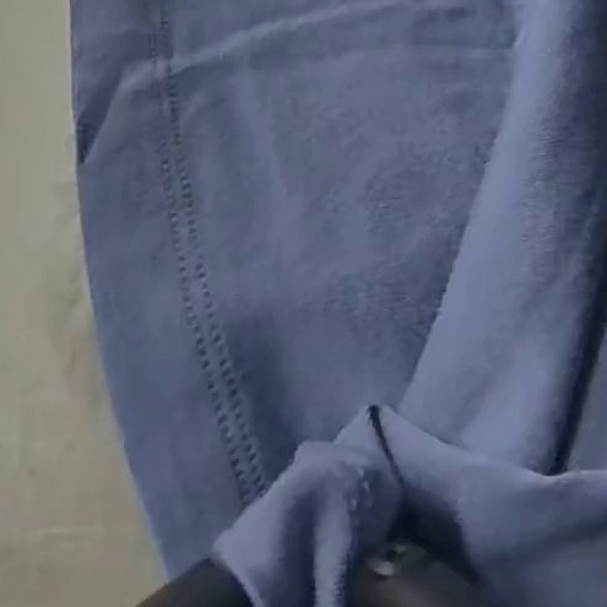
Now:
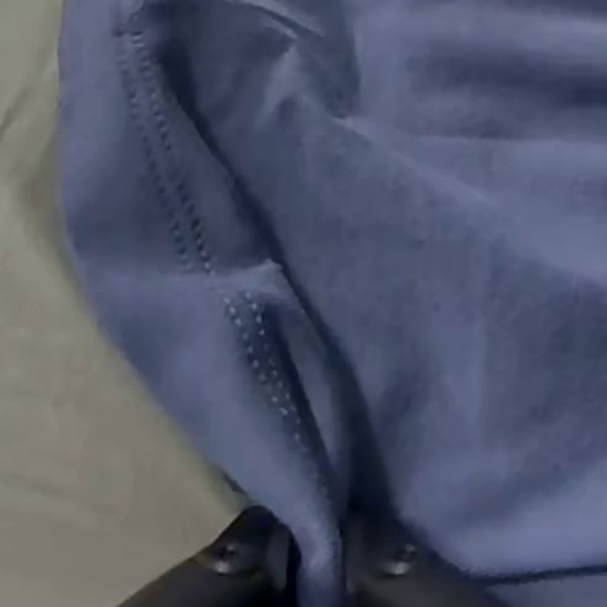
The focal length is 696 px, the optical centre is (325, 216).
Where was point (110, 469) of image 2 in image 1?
out of view
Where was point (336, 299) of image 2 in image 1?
out of view
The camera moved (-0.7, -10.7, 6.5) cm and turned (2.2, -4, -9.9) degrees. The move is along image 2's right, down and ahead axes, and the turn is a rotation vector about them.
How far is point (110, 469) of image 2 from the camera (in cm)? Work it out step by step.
Same point in image 1: out of view, so can't triangulate
Depth ≈ 9.3 cm
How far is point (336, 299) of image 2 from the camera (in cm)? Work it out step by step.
Same point in image 1: out of view, so can't triangulate
Depth ≈ 10.5 cm
